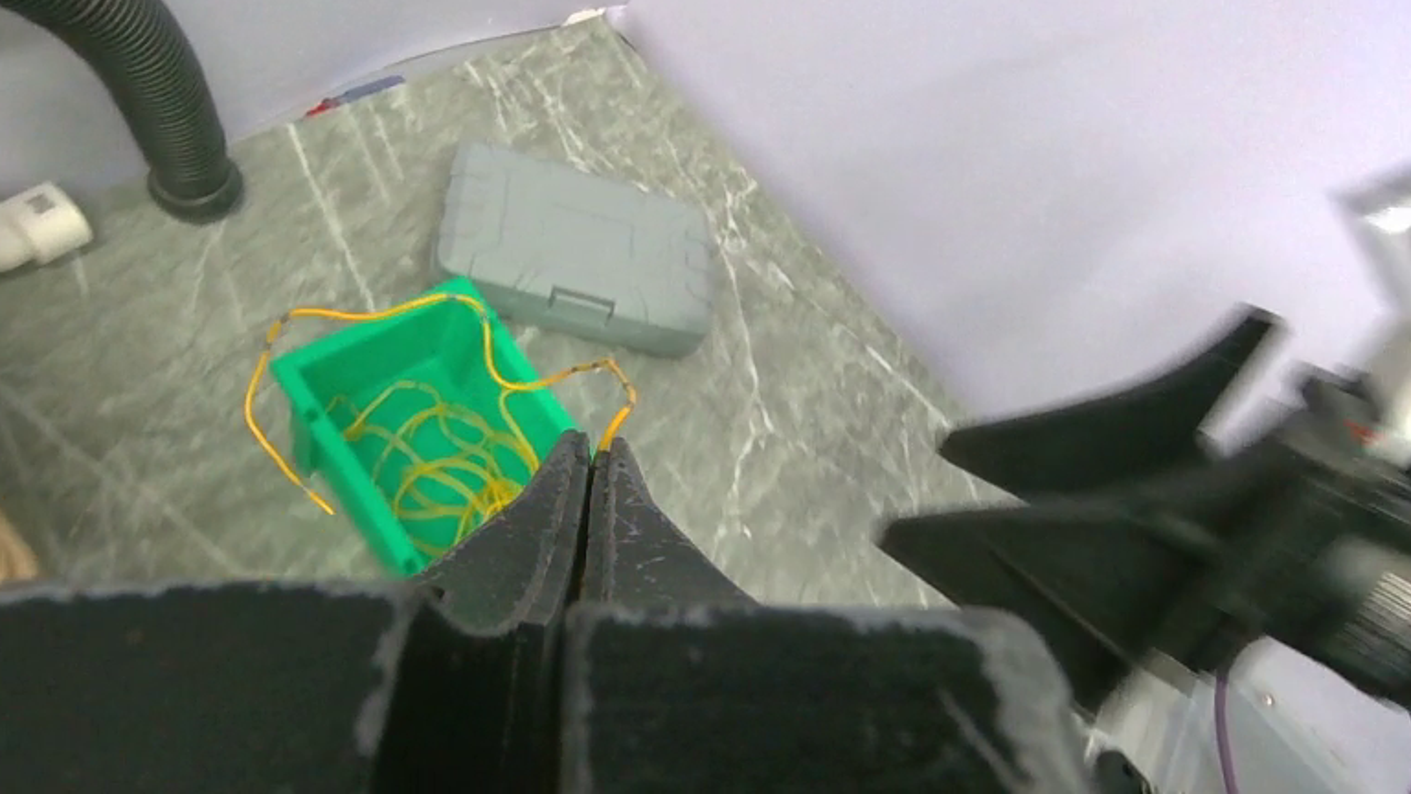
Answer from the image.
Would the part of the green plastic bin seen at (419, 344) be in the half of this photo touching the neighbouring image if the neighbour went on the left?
Yes
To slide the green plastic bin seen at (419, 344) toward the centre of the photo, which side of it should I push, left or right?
Left
